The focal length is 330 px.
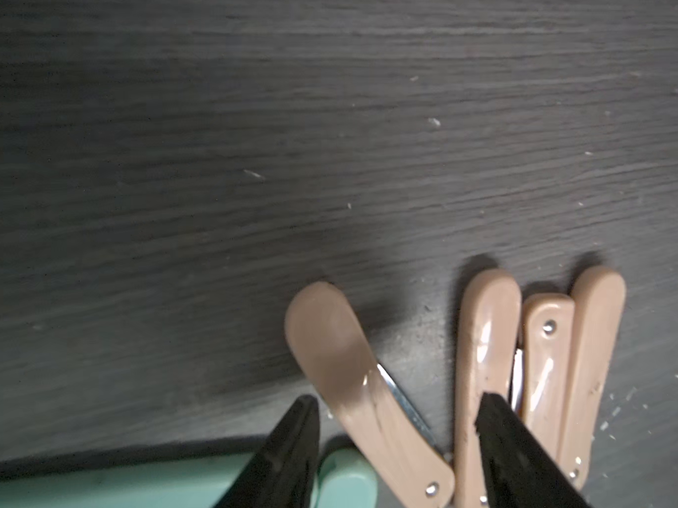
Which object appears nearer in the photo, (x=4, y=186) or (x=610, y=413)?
(x=4, y=186)

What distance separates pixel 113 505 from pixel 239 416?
0.118 feet

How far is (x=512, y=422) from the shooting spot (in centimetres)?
7.7

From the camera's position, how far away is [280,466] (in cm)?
7.4

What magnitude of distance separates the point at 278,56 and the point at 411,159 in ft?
0.16

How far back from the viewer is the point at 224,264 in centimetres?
10.8

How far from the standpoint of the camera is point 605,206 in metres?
0.12

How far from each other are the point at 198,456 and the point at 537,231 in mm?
140

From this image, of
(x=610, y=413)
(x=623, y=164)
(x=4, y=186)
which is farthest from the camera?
(x=610, y=413)

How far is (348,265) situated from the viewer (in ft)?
0.37

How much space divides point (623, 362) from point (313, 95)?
17.6cm

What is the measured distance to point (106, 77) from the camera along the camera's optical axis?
3.67 inches

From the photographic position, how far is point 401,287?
11.8cm

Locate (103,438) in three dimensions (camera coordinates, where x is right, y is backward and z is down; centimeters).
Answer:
(-6.7, -11.4, 5.0)

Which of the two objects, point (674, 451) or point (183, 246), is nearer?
point (183, 246)

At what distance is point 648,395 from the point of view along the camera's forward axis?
14.9cm

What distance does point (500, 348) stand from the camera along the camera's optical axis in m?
0.12

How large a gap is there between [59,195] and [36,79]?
0.087 feet

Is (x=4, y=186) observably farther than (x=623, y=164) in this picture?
No

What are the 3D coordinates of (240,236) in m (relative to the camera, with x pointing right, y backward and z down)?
(-0.029, -0.106, -0.005)

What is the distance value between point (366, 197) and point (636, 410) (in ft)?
0.56

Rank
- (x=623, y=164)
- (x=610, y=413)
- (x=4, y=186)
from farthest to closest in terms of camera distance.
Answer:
1. (x=610, y=413)
2. (x=623, y=164)
3. (x=4, y=186)

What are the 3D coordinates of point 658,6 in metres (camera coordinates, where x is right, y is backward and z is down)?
(0.128, -0.108, -0.093)
